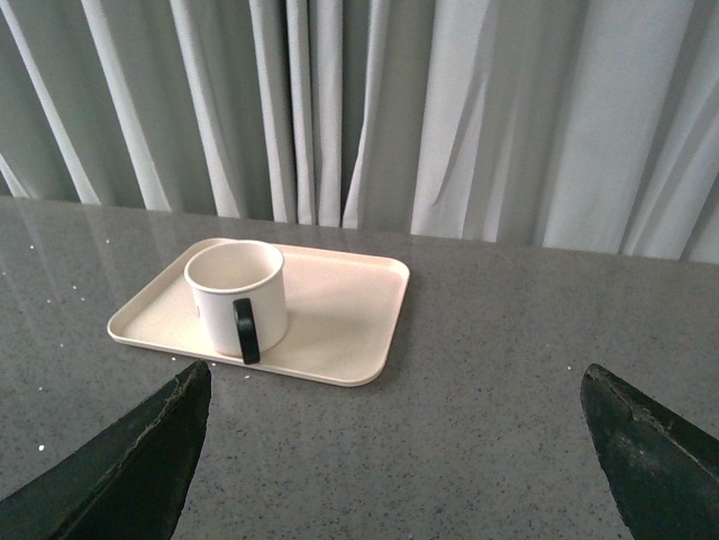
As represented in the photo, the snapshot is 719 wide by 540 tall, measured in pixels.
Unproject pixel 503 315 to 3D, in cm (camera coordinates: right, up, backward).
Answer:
(16.5, -4.6, -51.3)

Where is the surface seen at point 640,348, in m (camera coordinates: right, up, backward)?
(0.292, -0.076, -0.461)

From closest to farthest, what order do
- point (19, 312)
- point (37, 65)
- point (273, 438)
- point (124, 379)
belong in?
point (273, 438) → point (124, 379) → point (19, 312) → point (37, 65)

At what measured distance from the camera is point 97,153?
77.2cm

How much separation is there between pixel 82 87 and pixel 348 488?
0.743 metres

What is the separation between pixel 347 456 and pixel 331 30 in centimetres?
46.9

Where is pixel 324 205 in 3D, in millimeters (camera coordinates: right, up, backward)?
(-55, 108, -693)

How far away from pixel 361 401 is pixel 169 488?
0.335 m

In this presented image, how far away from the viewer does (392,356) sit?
1.493 feet

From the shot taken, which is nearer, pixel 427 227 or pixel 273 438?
pixel 273 438

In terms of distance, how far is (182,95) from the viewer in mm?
674

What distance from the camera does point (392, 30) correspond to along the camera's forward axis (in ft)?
1.728

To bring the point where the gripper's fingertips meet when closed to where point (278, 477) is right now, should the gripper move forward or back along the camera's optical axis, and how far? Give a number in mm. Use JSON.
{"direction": "forward", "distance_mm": 242}

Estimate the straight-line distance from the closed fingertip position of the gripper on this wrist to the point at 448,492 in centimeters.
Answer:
27.3

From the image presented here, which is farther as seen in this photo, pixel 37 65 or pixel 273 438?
pixel 37 65

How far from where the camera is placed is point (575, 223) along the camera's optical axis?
60.9 cm

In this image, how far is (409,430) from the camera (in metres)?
0.378

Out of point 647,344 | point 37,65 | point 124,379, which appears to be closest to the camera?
point 124,379

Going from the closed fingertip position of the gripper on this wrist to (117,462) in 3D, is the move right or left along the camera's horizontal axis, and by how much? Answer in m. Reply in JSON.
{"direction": "left", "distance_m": 0.045}

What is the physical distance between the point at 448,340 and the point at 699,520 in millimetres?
408

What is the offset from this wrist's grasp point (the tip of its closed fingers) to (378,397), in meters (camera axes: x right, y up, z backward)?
(0.009, -0.089, -0.308)

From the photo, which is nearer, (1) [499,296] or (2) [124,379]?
(2) [124,379]

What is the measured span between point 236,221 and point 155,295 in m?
0.228

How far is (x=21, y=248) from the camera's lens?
2.190ft

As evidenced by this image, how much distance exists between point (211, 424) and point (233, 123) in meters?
0.468

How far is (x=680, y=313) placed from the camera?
512 millimetres

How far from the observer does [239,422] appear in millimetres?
387
